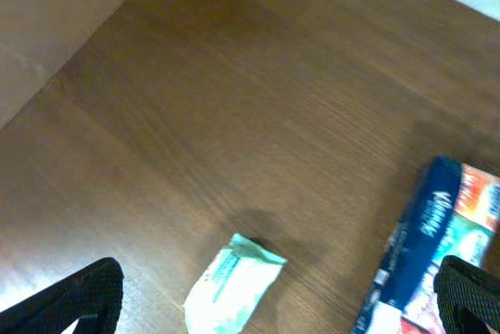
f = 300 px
(1) Tell me which way, left or right, the TCP should go for the long Kleenex tissue multipack seen at column 447, row 225.
Solution: right
(2) Sideways adjustment for the teal packet? Measure in cm. Leave out the unit. Count right as positive.
Solution: -6.2
(3) Along the tool's pointing axis, how far past the tip is the teal packet? Measure in cm. Leave out the unit.
Solution: 14.1
(4) What's the along-axis gap between the gripper tips and the long Kleenex tissue multipack seen at column 447, row 225? Measure in cm. Leave out the unit.
Solution: 15.3
